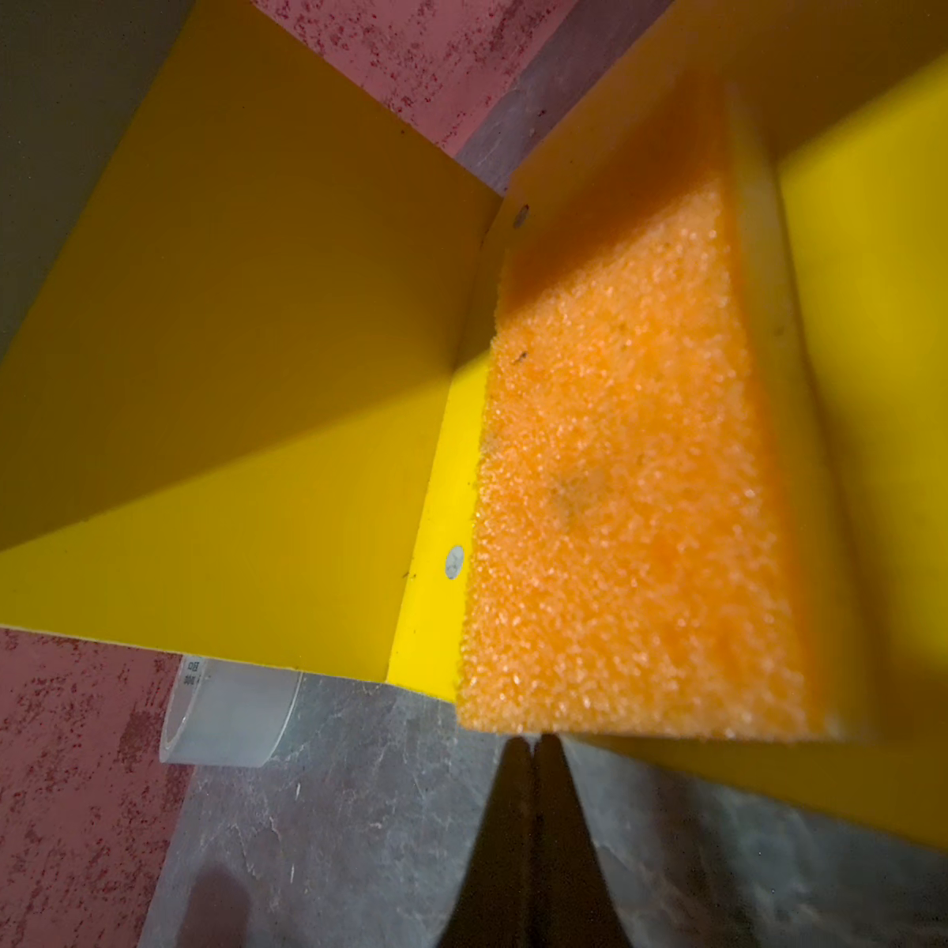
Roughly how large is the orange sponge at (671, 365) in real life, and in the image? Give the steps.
Actual span ~ 11.2 cm
Edge pixels: (660, 734), (680, 90)
Span in pixels = sqrt((680 - 660)**2 + (734 - 90)**2) = 644 px
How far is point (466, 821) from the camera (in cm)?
14.0
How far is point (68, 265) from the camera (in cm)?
14.2
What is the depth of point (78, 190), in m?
0.143
